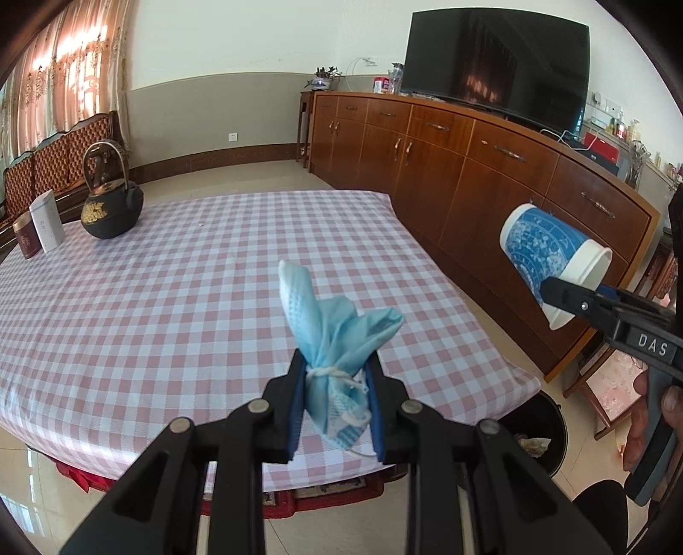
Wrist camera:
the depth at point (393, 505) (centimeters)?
45cm
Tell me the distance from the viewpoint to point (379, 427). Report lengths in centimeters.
7cm
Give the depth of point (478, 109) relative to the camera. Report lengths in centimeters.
95cm
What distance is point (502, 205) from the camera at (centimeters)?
80cm
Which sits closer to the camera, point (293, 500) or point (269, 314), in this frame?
point (269, 314)
